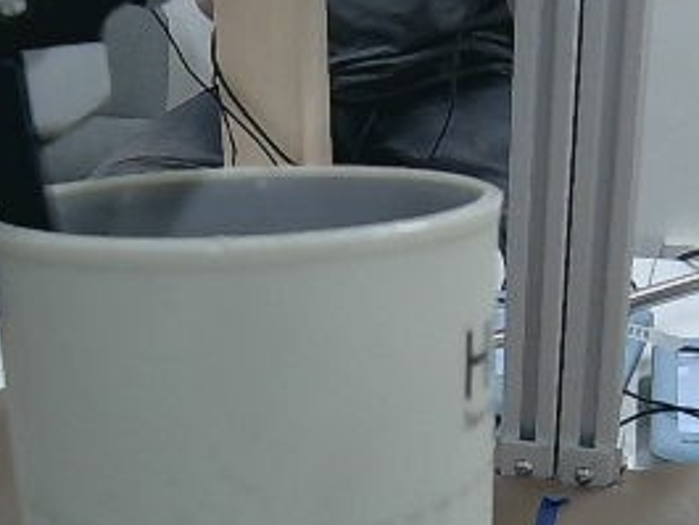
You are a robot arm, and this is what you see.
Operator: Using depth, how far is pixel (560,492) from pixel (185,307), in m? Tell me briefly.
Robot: I get 0.494 metres.
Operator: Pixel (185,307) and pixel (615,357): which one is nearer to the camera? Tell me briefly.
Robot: Pixel (185,307), by the look of it.
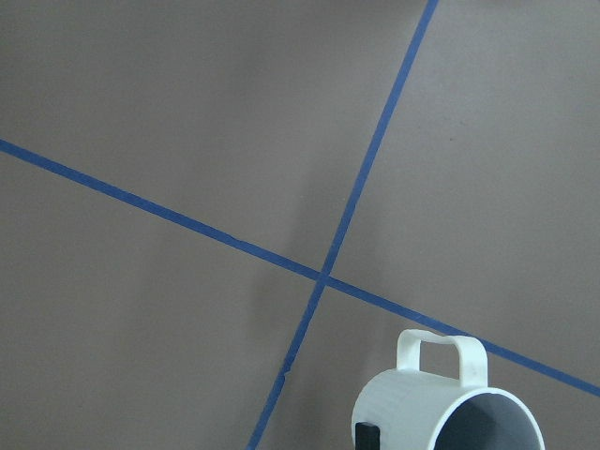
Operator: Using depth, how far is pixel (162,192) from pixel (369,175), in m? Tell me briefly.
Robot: I get 0.207 metres.
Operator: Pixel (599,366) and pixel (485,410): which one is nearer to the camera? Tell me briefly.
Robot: Pixel (485,410), by the look of it.
